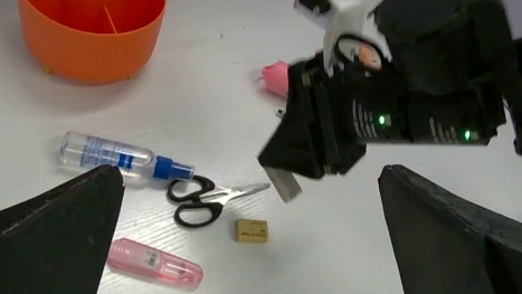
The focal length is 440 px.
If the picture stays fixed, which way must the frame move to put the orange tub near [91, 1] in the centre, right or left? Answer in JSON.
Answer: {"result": "left"}
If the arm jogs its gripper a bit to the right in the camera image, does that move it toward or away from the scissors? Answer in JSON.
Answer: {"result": "away from"}
